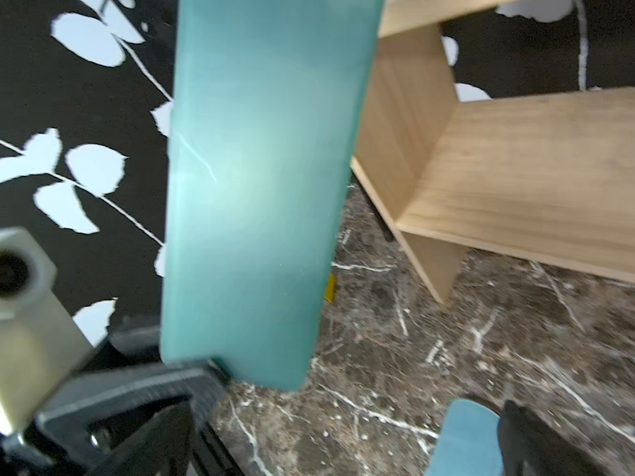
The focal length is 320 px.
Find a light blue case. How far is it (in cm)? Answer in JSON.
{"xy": [278, 8], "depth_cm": 10.6}
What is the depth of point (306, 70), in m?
0.112
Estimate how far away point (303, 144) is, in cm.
11.9
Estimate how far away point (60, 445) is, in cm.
13.7
